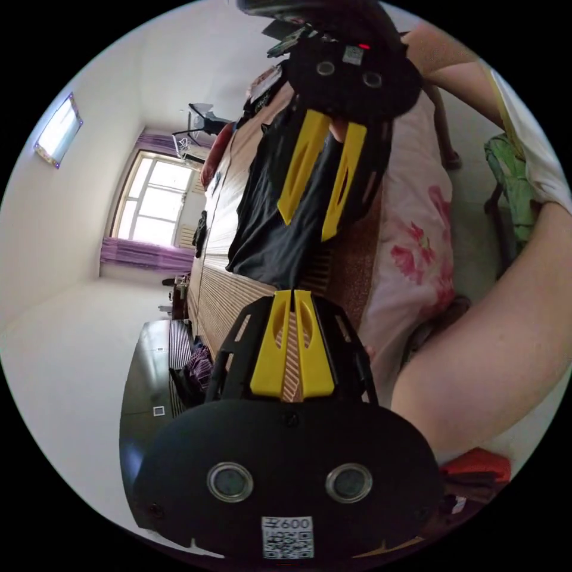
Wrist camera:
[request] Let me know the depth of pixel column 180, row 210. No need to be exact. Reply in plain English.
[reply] Close to 439 centimetres.
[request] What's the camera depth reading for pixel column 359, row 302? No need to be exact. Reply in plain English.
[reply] About 28 centimetres.
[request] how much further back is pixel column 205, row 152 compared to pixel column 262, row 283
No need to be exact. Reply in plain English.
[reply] By about 271 centimetres.
